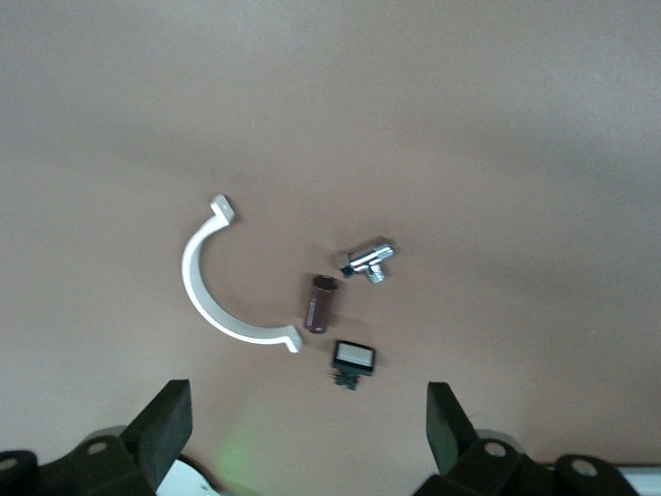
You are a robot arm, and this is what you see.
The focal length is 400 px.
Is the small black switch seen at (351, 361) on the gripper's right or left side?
right
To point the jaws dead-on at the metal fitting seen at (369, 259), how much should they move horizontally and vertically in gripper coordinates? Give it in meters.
0.046 meters to the right / 0.032 meters up
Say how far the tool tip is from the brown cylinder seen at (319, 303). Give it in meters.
0.272 meters
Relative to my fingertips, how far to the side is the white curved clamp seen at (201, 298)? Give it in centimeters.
14.5 centimeters to the left
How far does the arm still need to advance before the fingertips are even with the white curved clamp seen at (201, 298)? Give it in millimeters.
305 millimeters
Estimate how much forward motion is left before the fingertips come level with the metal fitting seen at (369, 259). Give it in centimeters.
25.4 centimeters
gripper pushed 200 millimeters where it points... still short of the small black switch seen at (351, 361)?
yes
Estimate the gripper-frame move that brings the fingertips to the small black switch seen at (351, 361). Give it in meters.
0.030 meters to the right / 0.089 meters down / 0.292 meters forward
